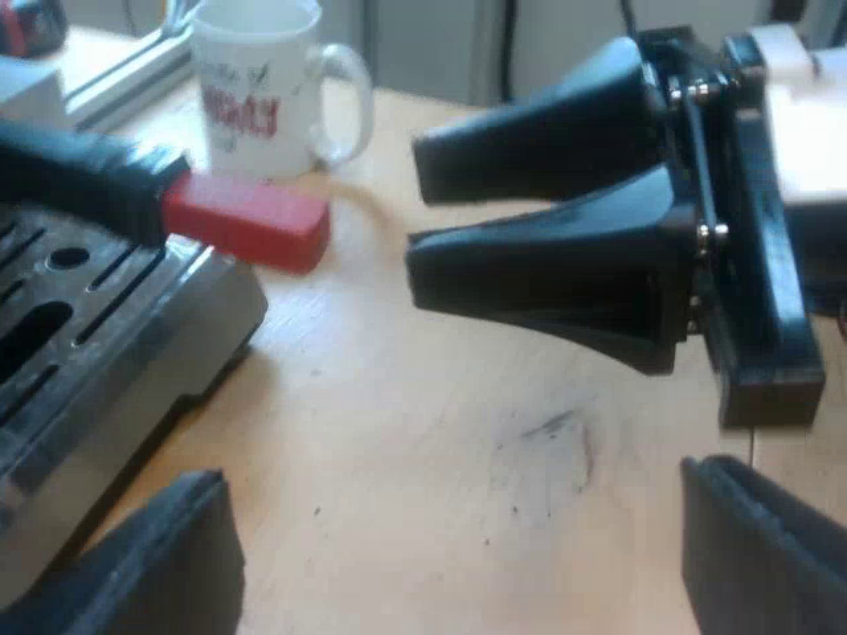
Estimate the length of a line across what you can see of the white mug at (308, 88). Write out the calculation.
Real size ~ 10.7 cm
Endpoints: (201, 88), (371, 88)
Size in pixels = 371 - 201 = 170 px
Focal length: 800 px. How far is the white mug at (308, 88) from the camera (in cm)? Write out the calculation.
Distance = focal length * real size / size in pixels = 800 * 10.7 / 170 = 50.4 cm
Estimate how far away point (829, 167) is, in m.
0.191
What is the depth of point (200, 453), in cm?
36.4
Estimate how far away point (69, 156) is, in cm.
24.5
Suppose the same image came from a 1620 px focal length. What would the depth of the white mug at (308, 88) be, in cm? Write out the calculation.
Distance = focal length * real size / size in pixels = 1620 * 10.7 / 170 = 102.0 cm
